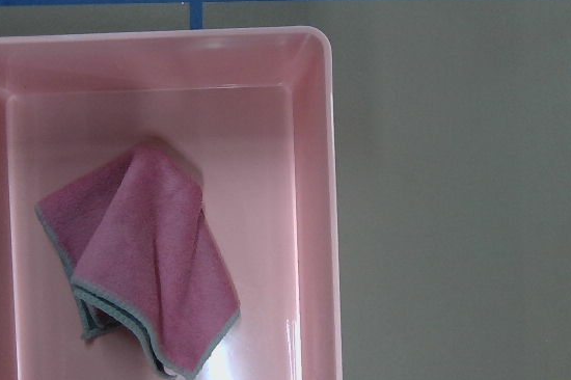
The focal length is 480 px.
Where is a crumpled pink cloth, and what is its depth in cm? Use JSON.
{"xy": [142, 251], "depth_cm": 32.7}
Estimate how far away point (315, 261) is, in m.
0.322
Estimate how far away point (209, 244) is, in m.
0.371
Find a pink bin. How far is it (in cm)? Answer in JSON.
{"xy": [326, 212], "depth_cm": 28.6}
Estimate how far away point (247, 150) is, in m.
0.375
